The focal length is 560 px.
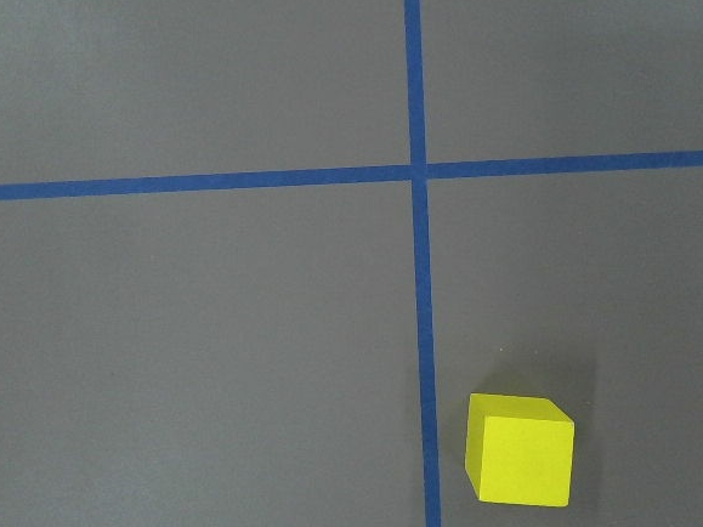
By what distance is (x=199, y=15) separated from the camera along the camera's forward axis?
36.4 centimetres

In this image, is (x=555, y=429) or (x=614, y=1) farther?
(x=614, y=1)

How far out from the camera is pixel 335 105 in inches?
14.27

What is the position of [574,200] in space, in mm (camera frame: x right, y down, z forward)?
(143, -40, 359)

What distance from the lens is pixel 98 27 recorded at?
36.6 centimetres

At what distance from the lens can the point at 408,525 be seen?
1.214 feet

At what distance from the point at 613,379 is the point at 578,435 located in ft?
0.140

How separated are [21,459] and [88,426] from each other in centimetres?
5.2

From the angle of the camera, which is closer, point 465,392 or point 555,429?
point 555,429

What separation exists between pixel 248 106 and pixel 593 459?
1.050 feet

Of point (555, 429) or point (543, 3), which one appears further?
point (543, 3)

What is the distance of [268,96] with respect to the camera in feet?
1.193

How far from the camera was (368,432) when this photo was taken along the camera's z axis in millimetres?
369

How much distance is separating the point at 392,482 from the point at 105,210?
0.852 feet

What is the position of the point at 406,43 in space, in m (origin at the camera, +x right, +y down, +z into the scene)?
(0.035, -0.140, 0.360)

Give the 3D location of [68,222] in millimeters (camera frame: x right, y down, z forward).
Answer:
(-186, -27, 371)

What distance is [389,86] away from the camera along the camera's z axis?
36.1 centimetres

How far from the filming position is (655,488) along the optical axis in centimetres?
36.4

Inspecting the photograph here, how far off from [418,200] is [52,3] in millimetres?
270

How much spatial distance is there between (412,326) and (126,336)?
18.8cm

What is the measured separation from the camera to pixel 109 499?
1.235 ft
